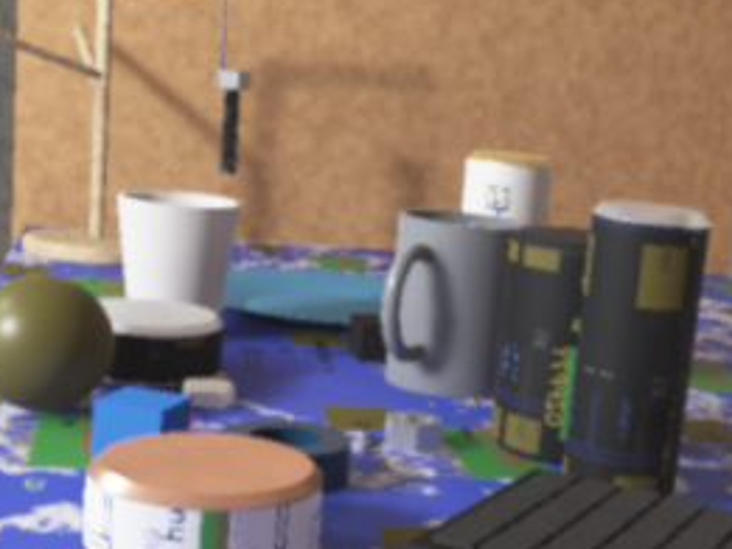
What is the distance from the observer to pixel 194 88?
1.322m

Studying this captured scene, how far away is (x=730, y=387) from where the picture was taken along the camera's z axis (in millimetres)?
886

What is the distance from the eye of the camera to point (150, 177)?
1.330 metres

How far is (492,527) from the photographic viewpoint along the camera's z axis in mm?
528

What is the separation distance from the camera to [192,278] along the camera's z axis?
2.853 ft

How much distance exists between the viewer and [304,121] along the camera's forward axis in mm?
1341

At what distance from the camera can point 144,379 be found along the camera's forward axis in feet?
2.486

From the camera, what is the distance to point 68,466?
0.623 m

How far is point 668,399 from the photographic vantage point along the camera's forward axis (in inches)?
24.03
